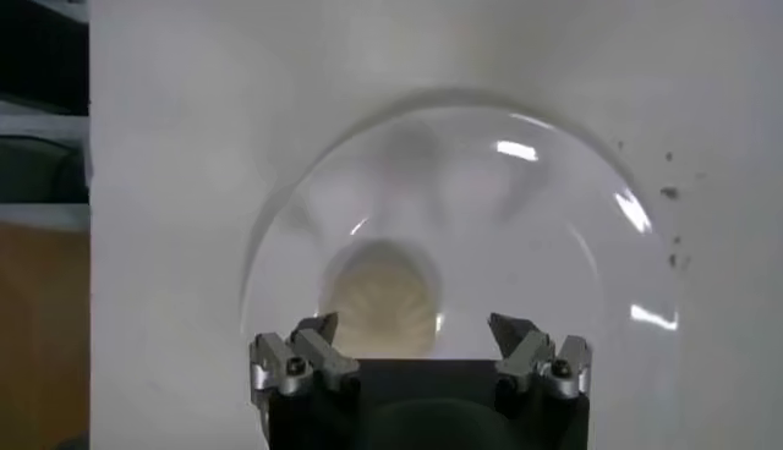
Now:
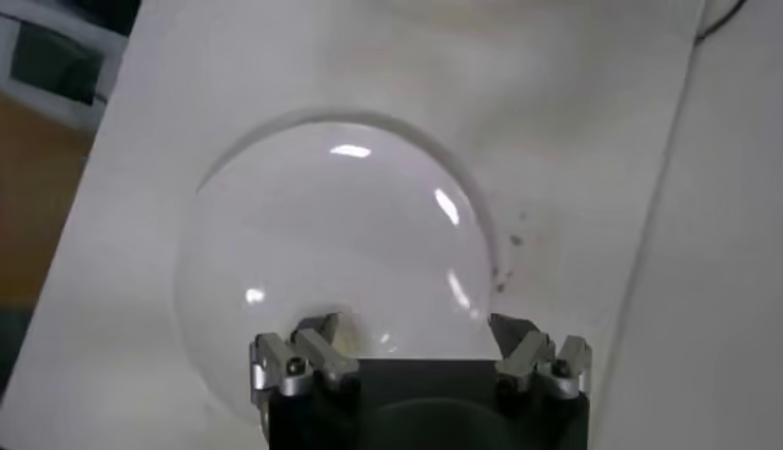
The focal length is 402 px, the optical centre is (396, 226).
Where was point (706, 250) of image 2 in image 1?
out of view
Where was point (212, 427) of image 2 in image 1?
out of view
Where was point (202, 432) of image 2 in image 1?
out of view
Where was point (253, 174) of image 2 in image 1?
[313, 218]
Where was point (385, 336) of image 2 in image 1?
hidden
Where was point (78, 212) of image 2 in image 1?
[106, 348]
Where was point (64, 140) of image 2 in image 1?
[77, 248]
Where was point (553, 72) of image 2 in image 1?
out of view
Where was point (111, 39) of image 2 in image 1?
[86, 124]
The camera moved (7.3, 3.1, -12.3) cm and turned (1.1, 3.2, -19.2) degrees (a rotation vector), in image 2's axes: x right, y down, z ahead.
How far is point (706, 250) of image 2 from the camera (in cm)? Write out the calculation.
Match in image 1: out of view, so can't triangulate
Depth ≈ 38.9 cm
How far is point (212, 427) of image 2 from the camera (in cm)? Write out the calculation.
Match in image 1: out of view, so can't triangulate
Depth ≈ 40.9 cm
